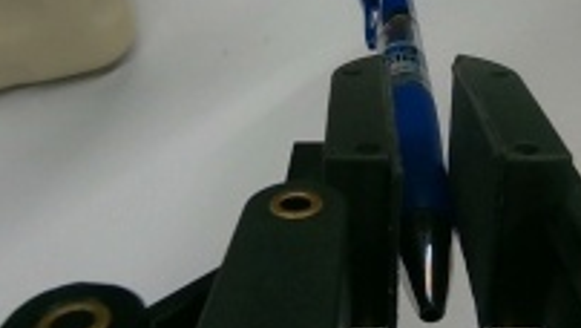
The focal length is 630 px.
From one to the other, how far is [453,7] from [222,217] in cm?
15.2

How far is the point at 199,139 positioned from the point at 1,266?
8.0 cm

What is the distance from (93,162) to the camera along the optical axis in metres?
0.250

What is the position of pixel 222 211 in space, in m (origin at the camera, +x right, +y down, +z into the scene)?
(-0.023, 0.017, 0.232)

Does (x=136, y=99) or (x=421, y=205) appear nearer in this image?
(x=421, y=205)

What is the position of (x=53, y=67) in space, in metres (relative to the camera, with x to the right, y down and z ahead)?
(-0.093, -0.039, 0.263)

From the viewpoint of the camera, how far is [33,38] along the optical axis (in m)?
0.248

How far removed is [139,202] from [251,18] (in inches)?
4.18

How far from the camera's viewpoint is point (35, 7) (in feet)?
0.780

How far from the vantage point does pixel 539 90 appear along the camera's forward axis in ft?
0.843

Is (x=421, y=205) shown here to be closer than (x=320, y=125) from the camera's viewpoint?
Yes

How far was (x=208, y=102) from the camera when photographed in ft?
0.869

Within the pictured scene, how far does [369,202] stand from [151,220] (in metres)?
0.165

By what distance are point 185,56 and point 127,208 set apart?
7.9 centimetres

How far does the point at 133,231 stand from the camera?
0.756 ft

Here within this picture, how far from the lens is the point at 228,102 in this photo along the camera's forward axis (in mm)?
264

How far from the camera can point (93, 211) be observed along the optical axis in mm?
237

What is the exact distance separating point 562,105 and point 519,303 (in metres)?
0.203

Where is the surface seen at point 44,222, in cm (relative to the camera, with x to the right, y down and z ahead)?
(-8.6, 2.1, 23.5)

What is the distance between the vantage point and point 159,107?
265mm
